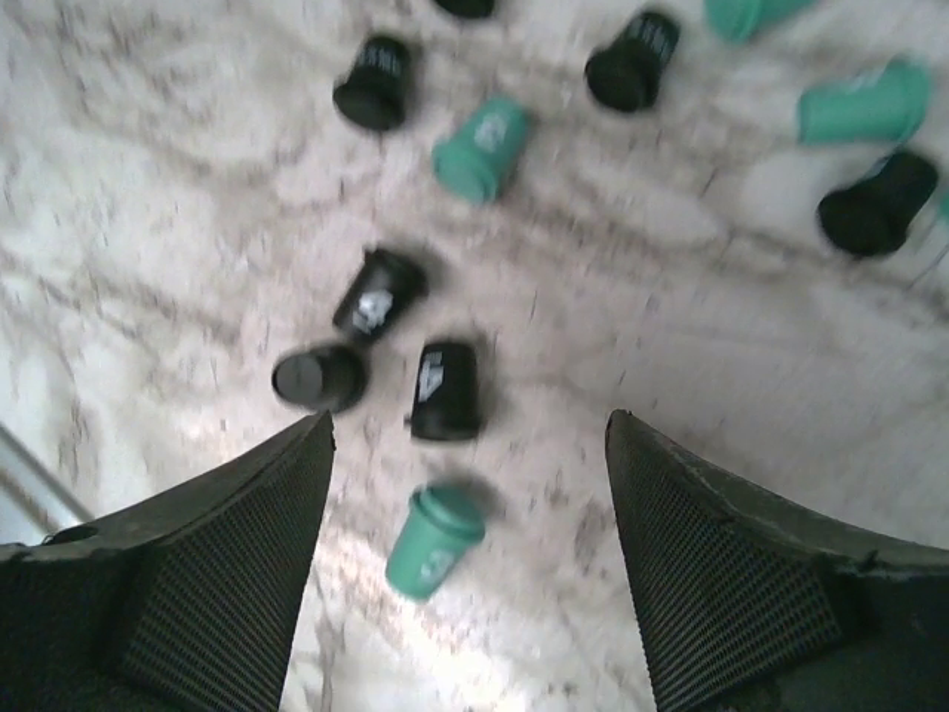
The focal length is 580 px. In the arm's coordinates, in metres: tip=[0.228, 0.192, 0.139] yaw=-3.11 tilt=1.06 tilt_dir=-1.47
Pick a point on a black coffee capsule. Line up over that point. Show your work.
Black coffee capsule: pixel (625, 70)
Going straight down, the gripper lands at: (504, 446)
Gap right in the picture ≈ 0.060 m
Gap up in the picture ≈ 0.160 m
Picture right, in the arm's axes = (cos(yaw), sin(yaw)) = (cos(-3.11), sin(-3.11)) = (-1.000, -0.032)
Picture up, in the arm's axes = (-sin(yaw), cos(yaw)) = (0.032, -1.000)
Move = gap right * picture right + gap up * picture up = 0.060 * (-1.000, -0.032) + 0.160 * (0.032, -1.000) = (-0.055, -0.162) m
New position = tip + move = (0.228, 0.192) + (-0.055, -0.162) = (0.173, 0.030) m
Length of the move = sqrt((-0.055)^2 + (-0.162)^2) = 0.171 m
Lined up to begin with (within 0.02 m)? 0.171 >= 0.02, so no
